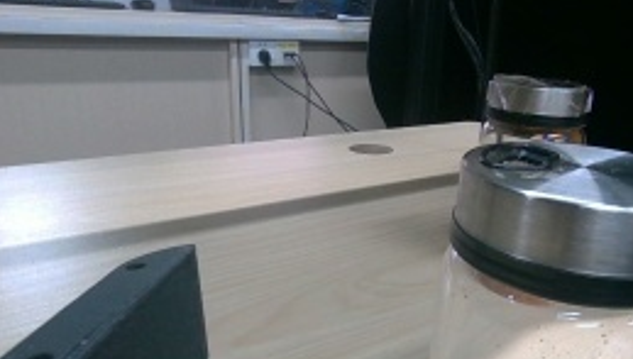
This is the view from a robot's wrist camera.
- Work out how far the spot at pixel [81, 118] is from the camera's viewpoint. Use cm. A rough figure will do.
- 166 cm
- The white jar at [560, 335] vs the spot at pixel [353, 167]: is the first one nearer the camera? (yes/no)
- Yes
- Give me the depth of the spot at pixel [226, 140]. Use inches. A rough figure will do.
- 75 in
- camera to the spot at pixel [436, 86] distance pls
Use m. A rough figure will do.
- 1.63 m
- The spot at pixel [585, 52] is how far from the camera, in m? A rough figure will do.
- 1.20 m
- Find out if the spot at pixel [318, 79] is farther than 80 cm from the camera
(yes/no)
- Yes
